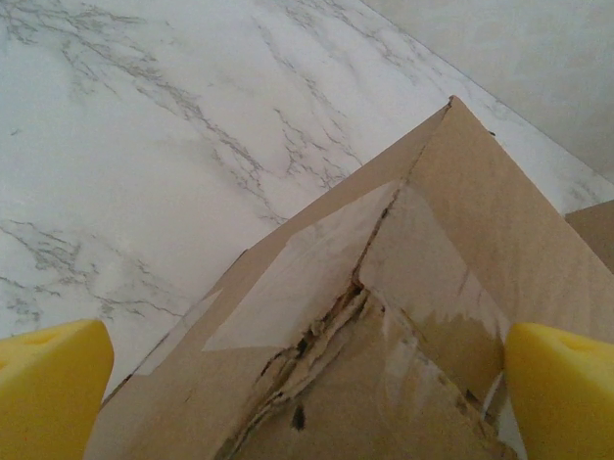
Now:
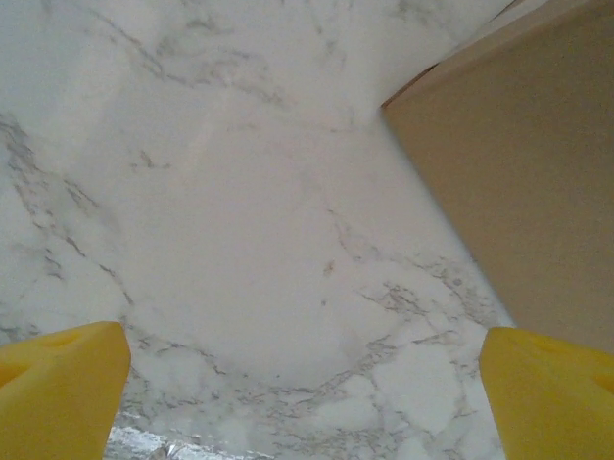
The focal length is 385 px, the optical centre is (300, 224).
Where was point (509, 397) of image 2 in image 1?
on the gripper
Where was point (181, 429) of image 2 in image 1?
out of view
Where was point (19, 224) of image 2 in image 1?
out of view
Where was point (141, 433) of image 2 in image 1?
out of view
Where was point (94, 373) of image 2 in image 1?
on the gripper
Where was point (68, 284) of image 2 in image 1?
out of view
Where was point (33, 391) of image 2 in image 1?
on the gripper
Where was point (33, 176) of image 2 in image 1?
out of view
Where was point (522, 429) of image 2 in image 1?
on the gripper
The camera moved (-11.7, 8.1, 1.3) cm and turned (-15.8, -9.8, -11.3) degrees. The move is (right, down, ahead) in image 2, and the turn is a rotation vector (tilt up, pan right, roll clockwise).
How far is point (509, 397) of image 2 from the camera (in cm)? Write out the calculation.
In image 1: it moves with the camera, so can't triangulate
Depth by eye ≈ 8.2 cm
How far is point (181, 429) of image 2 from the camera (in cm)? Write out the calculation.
In image 1: out of view, so can't triangulate
Depth by eye ≈ 15.8 cm
